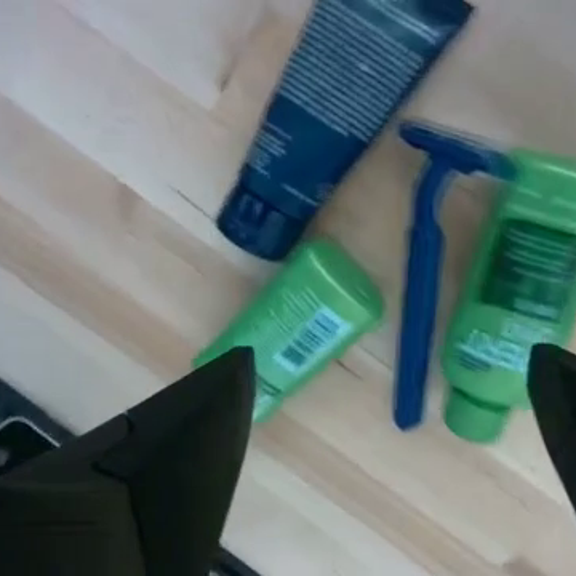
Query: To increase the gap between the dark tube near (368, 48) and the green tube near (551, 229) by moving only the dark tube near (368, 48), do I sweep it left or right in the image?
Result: Left
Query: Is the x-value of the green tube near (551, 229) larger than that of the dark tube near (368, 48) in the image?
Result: Yes
